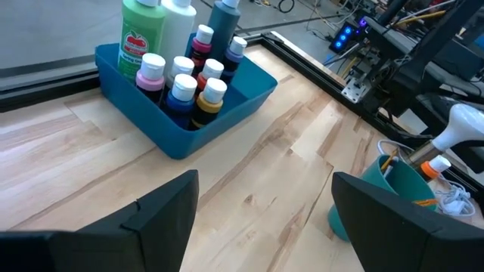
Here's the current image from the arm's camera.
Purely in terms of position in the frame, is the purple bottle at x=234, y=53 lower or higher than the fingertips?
Higher
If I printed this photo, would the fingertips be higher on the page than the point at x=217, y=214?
Yes
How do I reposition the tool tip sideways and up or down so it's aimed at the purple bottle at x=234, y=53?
Left by 2.8 cm, then up by 4.9 cm
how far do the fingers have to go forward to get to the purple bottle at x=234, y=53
Approx. 37.3 cm
